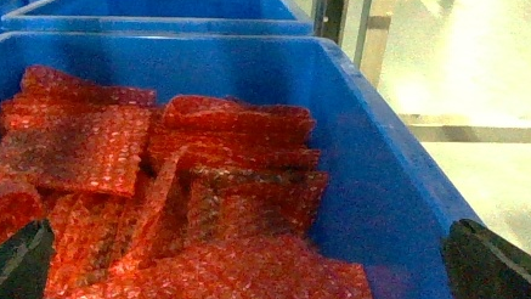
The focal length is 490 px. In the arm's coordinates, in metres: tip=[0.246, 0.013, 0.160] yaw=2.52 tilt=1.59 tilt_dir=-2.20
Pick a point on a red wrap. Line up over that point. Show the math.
Red wrap: at (156, 224)
Where the gripper would land: below the picture
Error right in the picture ≈ -0.040 m
Error up in the picture ≈ 0.172 m
Picture right, in the arm's axes = (cos(yaw), sin(yaw)) = (cos(2.52), sin(2.52)) = (-0.813, 0.582)
Picture up, in the arm's axes = (-sin(yaw), cos(yaw)) = (-0.582, -0.813)
Move = error right × picture right + error up × picture up = -0.040 × (-0.813, 0.582) + 0.172 × (-0.582, -0.813) = (-0.068, -0.163) m
Target = tip + move = (0.246, 0.013) + (-0.068, -0.163) = (0.178, -0.150) m
Distance to move = √((-0.068)² + (-0.163)²) = 0.177 m
Lined up before the move (within 0.02 m)? 0.177 ≥ 0.02, so no
